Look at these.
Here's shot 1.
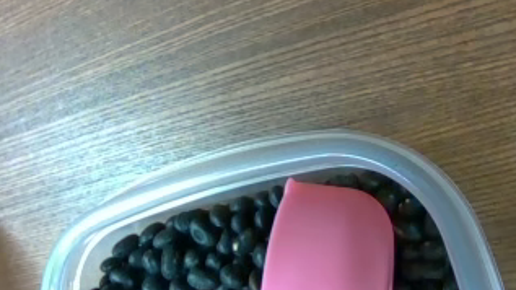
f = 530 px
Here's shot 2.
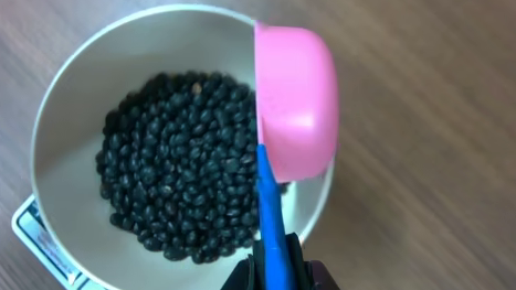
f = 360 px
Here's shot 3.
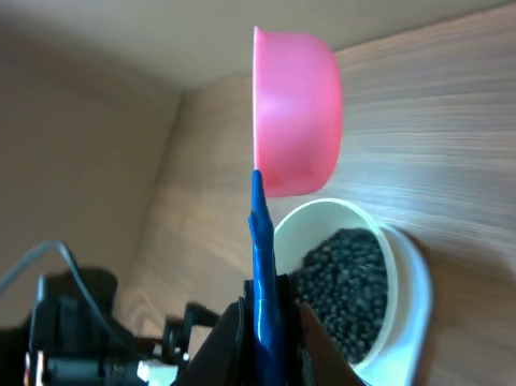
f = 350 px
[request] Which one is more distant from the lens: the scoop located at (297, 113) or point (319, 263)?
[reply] Point (319, 263).
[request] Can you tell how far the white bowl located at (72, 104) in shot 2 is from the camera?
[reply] 22.8 cm.
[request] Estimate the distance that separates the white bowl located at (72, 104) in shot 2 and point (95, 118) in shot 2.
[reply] 2.0 cm.
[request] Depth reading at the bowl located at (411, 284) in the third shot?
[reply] 31.7 cm.
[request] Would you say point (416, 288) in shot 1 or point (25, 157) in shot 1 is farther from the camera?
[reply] Point (25, 157) in shot 1.
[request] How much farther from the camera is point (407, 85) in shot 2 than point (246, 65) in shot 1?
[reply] 5.6 cm.
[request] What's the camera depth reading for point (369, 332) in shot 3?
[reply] 32.0 cm.
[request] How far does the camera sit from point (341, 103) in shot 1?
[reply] 22.7 cm.
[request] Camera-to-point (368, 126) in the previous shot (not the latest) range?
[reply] 30.0 cm.
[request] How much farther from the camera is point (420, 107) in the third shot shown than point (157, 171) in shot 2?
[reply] 15.1 cm.
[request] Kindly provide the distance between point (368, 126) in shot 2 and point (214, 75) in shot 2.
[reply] 13.5 cm.
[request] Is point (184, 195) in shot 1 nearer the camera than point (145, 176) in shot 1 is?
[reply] Yes.
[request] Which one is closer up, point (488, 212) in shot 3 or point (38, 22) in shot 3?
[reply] Point (488, 212) in shot 3.
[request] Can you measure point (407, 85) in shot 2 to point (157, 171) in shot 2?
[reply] 21.6 cm.
